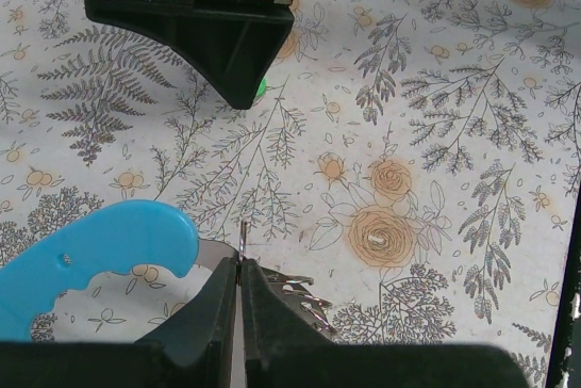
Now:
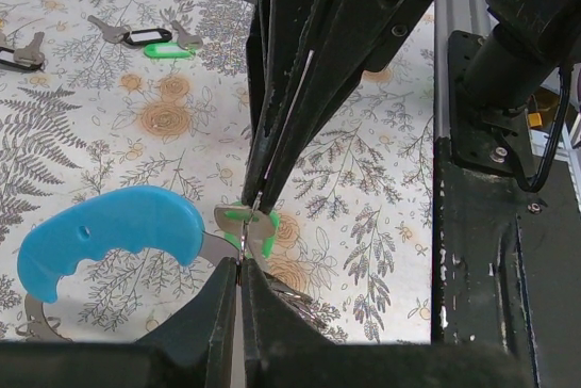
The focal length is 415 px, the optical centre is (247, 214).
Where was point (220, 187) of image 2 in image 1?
[325, 122]
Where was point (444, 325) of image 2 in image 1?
[575, 315]
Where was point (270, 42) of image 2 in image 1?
moved
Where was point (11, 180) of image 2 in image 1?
[104, 96]
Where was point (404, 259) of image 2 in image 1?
[535, 231]
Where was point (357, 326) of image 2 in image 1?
[465, 300]
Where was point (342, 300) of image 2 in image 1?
[452, 268]
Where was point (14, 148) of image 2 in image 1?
[109, 61]
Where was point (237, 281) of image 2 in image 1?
on the gripper
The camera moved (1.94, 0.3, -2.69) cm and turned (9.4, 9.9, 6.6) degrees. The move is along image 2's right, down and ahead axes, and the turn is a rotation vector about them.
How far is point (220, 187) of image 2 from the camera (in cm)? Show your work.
In image 1: (325, 122)
Lens distortion: small
With the camera's turn undone = (325, 122) rotated by (-9.4, -9.9, -6.6) degrees = (245, 188)
Disparity in x = 245 - 220 = 25 px
Pixels from centre = 245 - 247 = -2 px
Depth = (focal length * move right - pixels from centre * move ahead) / disparity = (415 * 1.94 - (-2) * (-2.69)) / 25 = (805.1 - 5.38) / 25 = 799.72 / 25 = 32.0 cm
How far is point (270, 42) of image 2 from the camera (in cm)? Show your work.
In image 1: it moved, so can't triangulate
Depth by eye ~ 12.7 cm
